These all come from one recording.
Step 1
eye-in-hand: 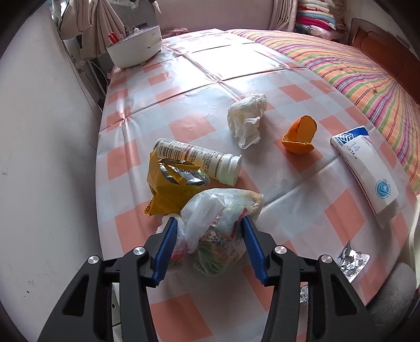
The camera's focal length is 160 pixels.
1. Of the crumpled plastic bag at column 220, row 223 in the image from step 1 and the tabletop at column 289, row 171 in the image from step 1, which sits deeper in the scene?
The tabletop
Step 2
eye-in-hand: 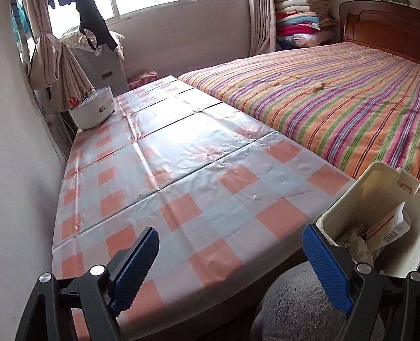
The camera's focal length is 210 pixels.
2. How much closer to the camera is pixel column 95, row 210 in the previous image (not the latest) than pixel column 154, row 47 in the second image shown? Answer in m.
1.480 metres
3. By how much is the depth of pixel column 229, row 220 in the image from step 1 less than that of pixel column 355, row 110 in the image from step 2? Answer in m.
0.330 metres
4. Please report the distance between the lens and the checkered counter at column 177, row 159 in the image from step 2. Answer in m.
Around 0.439 metres
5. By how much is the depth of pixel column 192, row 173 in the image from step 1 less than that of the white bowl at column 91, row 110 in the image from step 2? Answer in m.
0.546 metres
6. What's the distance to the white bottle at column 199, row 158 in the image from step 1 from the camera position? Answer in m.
Around 0.164 metres
